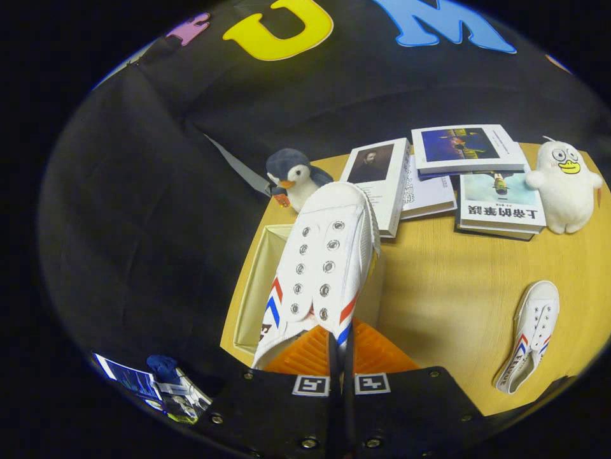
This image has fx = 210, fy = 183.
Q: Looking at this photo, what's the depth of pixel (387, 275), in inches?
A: about 15.5 in
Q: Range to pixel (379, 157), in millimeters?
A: about 465 mm
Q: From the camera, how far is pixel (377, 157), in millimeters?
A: about 473 mm
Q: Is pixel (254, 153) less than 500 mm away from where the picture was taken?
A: no
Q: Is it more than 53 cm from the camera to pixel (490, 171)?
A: no
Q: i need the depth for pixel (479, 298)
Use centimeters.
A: about 25.3 cm
